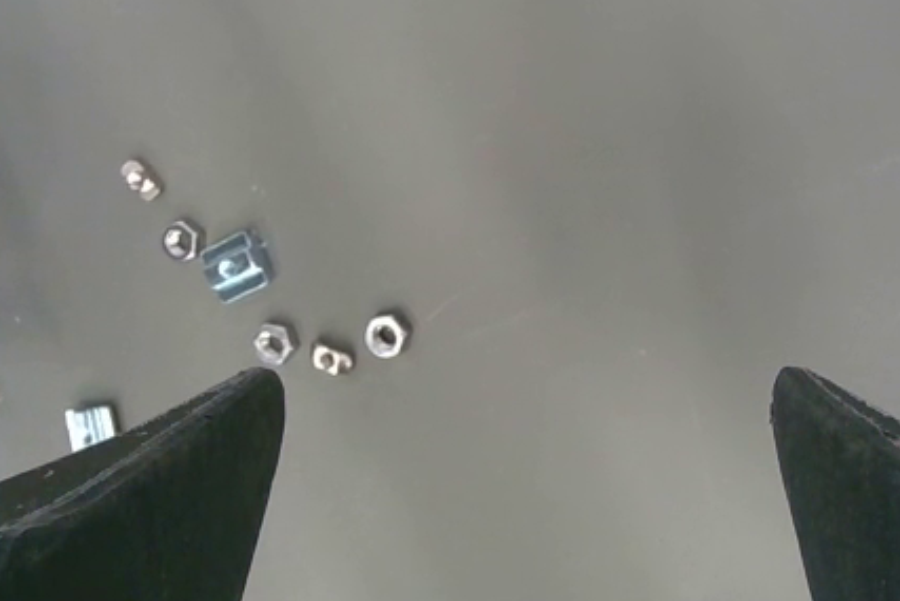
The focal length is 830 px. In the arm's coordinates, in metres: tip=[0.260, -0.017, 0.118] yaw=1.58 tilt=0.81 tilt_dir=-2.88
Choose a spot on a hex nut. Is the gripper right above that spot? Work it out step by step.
Hex nut: pixel (182, 239)
Spot straight below the gripper: (620, 307)
Offset right in the picture ≈ -0.153 m
Offset up in the picture ≈ 0.017 m
Picture right, in the arm's axes = (cos(yaw), sin(yaw)) = (cos(1.58), sin(1.58)) = (-0.009, 1.000)
Picture up, in the arm's axes = (-sin(yaw), cos(yaw)) = (-1.000, -0.009)
Move = offset right × picture right + offset up × picture up = -0.153 × (-0.009, 1.000) + 0.017 × (-1.000, -0.009) = (-0.016, -0.153) m
Goal = tip + move = (0.260, -0.017) + (-0.016, -0.153) = (0.244, -0.170) m
Length of the move = √((-0.016)² + (-0.153)²) = 0.154 m
Lined up (within 0.02 m)? 0.154 ≥ 0.02, so no
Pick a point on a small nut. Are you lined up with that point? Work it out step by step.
Small nut: pixel (277, 340)
Spot straight below the gripper: (620, 307)
Offset right in the picture ≈ -0.118 m
Offset up in the picture ≈ -0.017 m
Picture right, in the arm's axes = (cos(yaw), sin(yaw)) = (cos(1.58), sin(1.58)) = (-0.009, 1.000)
Picture up, in the arm's axes = (-sin(yaw), cos(yaw)) = (-1.000, -0.009)
Move = offset right × picture right + offset up × picture up = -0.118 × (-0.009, 1.000) + (-0.017) × (-1.000, -0.009) = (0.018, -0.118) m
Goal = tip + move = (0.260, -0.017) + (0.018, -0.118) = (0.278, -0.135) m
Length of the move = √(0.018² + (-0.118)²) = 0.119 m
Lined up (within 0.02 m)? 0.119 ≥ 0.02, so no
